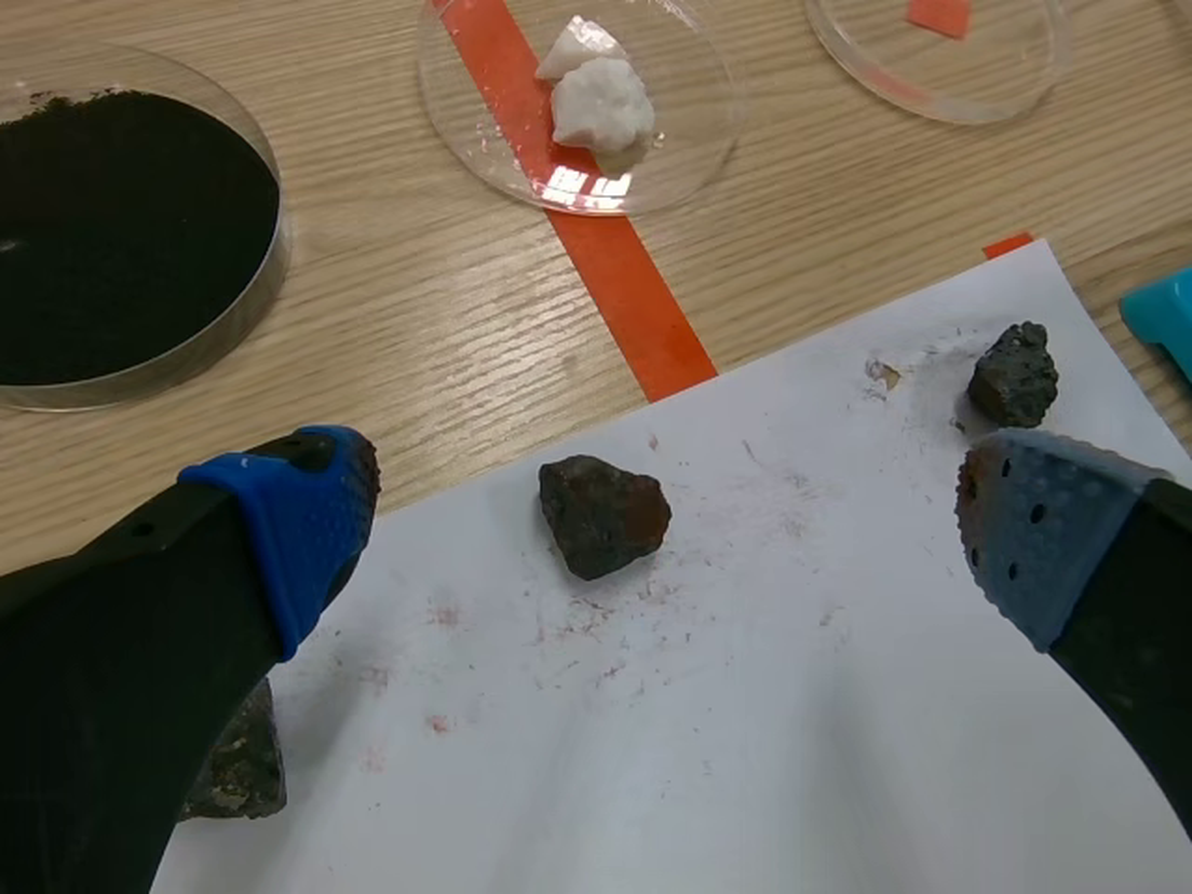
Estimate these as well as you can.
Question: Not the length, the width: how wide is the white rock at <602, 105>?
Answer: Around 26 mm across.

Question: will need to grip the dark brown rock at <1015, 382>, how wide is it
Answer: The dark brown rock at <1015, 382>: about 19 mm.

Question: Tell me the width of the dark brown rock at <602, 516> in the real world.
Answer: The dark brown rock at <602, 516>: about 24 mm.

